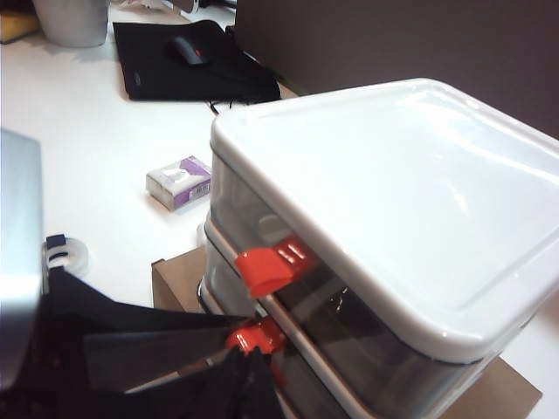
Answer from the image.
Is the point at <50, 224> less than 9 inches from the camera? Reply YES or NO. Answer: NO
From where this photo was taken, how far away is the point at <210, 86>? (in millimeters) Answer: 744 millimeters
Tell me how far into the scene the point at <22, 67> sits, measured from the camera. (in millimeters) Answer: 722 millimeters
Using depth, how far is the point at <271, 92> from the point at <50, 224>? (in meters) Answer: 0.475 meters
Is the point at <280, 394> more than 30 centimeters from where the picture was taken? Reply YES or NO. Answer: NO
